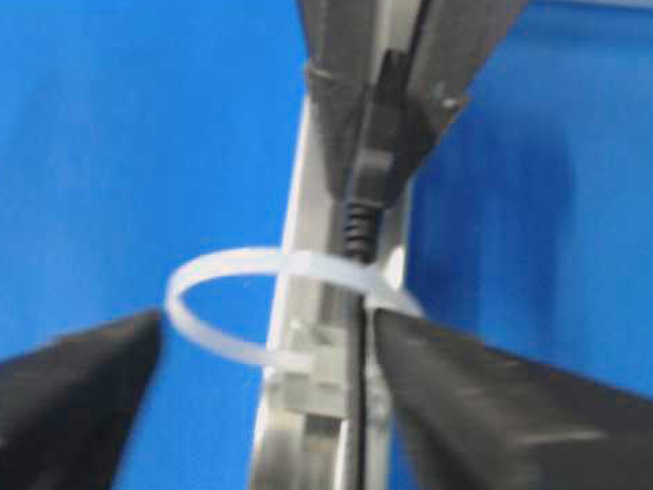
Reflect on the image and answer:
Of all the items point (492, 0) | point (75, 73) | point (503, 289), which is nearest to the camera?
point (492, 0)

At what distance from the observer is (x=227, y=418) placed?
21.9cm

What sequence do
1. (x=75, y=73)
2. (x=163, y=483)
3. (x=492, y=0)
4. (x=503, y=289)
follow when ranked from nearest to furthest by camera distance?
1. (x=492, y=0)
2. (x=163, y=483)
3. (x=503, y=289)
4. (x=75, y=73)

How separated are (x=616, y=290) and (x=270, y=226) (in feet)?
0.31

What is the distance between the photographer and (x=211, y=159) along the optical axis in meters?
0.25

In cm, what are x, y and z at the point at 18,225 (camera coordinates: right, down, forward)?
(-8.5, -0.6, 24.3)

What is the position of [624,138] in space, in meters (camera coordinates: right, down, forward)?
(0.085, -0.030, 0.260)

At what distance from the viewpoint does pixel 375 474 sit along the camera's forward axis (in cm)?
18.4

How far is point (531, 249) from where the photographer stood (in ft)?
0.80

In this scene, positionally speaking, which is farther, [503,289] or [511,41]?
[511,41]

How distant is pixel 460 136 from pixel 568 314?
60 millimetres

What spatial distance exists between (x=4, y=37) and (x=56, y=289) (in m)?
0.09

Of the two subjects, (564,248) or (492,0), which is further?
(564,248)

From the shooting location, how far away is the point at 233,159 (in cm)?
25.5

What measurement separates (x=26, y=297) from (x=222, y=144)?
0.07m

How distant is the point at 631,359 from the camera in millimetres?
229

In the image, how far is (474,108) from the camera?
0.865ft

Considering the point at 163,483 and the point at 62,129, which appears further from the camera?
the point at 62,129

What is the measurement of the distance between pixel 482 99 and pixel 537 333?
0.07 m

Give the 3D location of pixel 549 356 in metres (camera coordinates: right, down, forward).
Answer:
(0.057, 0.029, 0.229)

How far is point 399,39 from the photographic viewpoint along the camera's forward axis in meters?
0.23

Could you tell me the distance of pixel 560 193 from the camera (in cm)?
25.1

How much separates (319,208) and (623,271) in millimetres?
87
